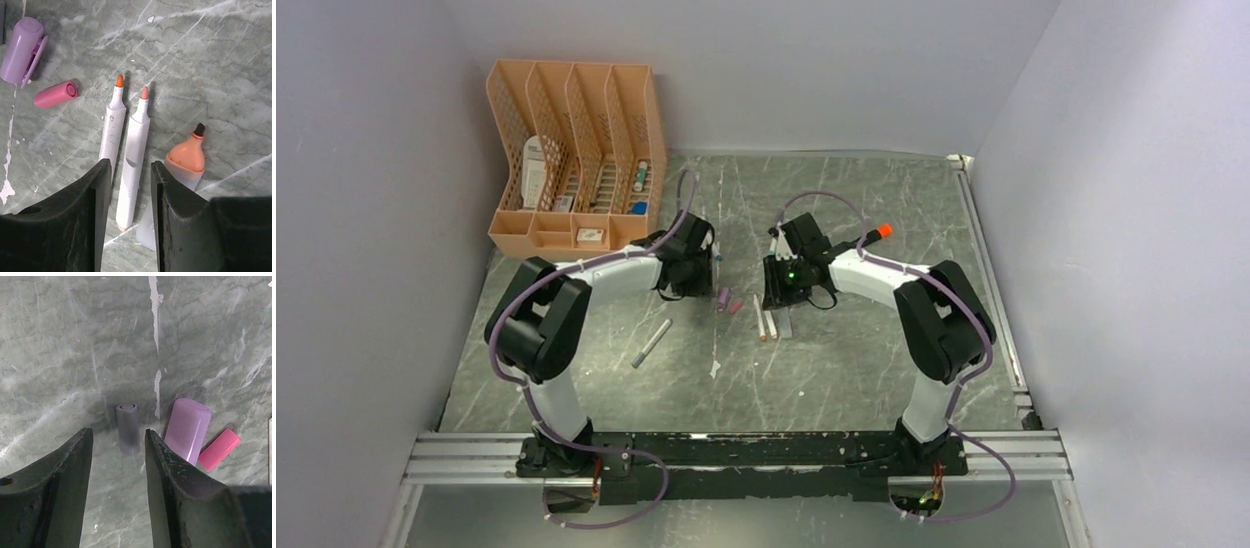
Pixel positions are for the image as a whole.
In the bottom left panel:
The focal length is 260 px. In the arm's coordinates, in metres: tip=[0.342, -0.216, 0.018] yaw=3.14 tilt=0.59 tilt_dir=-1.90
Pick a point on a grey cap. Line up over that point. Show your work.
Grey cap: at (128, 428)
Spot straight below the gripper: (116, 427)
Gap right in the picture ≈ 0.007 m
Gap up in the picture ≈ -0.001 m
Picture right, in the arm's axes = (cos(yaw), sin(yaw)) = (cos(3.14), sin(3.14)) = (-1.000, 0.002)
Picture up, in the arm's axes = (-sin(yaw), cos(yaw)) = (-0.002, -1.000)
Move = gap right × picture right + gap up × picture up = 0.007 × (-1.000, 0.002) + (-0.001) × (-0.002, -1.000) = (-0.007, 0.001) m
Target = tip + move = (0.342, -0.216) + (-0.007, 0.001) = (0.335, -0.215) m
Length of the move = √((-0.007)² + 0.001²) = 0.007 m
Lined up before the move (within 0.02 m)? 0.007 < 0.02, so yes
